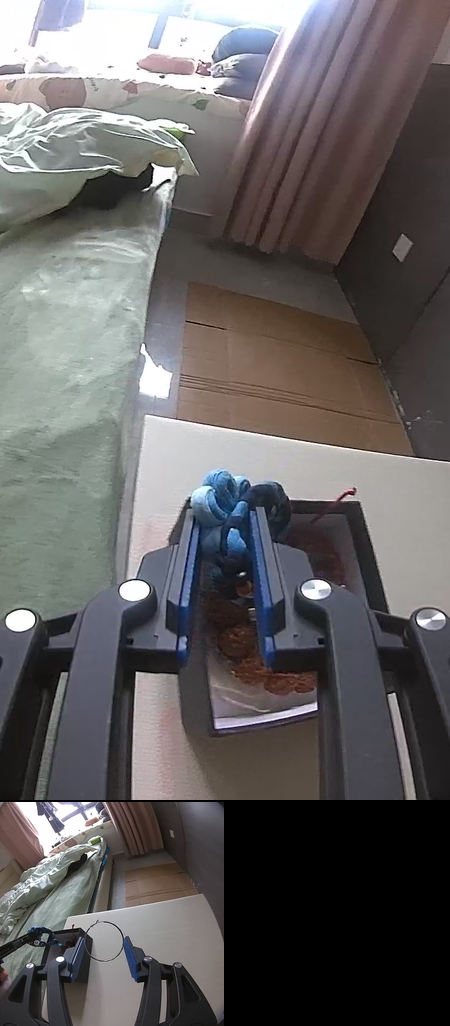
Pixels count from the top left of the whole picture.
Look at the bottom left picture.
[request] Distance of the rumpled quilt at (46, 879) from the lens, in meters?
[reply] 0.604
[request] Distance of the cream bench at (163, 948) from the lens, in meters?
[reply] 0.191
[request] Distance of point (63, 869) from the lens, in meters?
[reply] 0.600
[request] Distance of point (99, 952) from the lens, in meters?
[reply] 0.240
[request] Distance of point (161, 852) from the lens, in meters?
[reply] 1.290
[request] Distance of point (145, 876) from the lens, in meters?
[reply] 1.080
